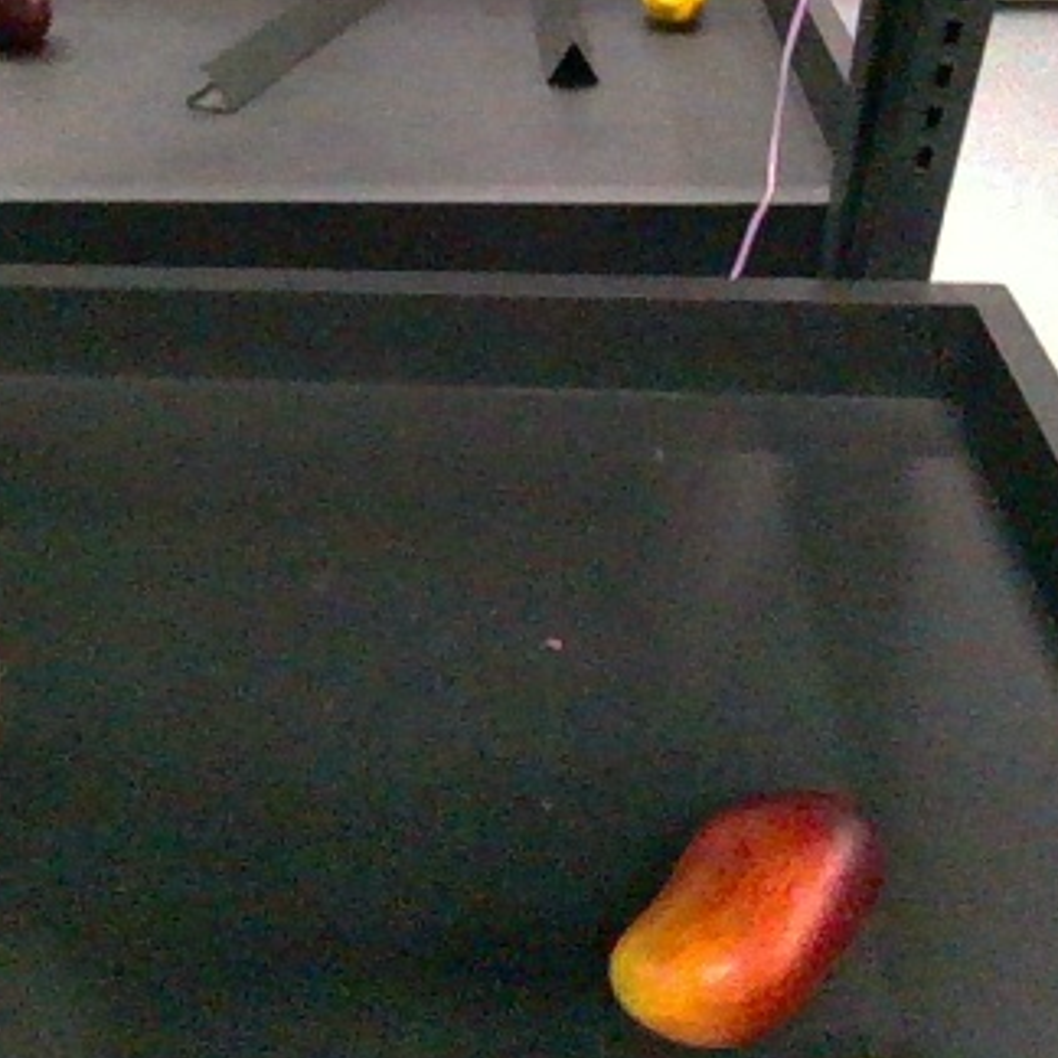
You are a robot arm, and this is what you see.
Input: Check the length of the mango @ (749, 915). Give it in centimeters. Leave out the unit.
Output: 11.4
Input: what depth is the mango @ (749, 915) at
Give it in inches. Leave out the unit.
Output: 18.1
